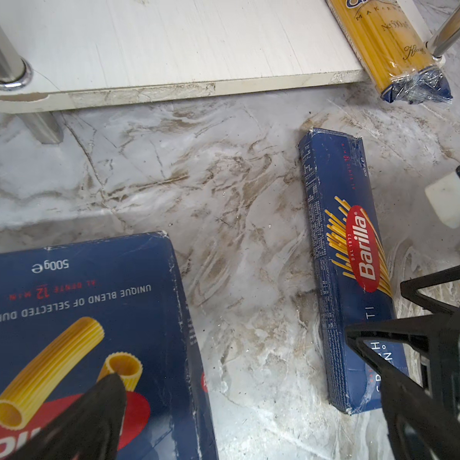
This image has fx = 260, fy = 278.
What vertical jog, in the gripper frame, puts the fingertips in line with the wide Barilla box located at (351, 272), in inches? It's 2.0 inches down in the gripper's frame.
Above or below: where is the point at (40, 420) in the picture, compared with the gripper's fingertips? The point at (40, 420) appears below the gripper's fingertips in the picture.
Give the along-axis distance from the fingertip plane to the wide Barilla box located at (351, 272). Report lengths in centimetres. 14.4 centimetres or so.
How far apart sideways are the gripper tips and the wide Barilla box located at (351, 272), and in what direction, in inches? 3.7 inches to the right.
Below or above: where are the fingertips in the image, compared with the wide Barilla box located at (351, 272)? In the image, the fingertips are below the wide Barilla box located at (351, 272).
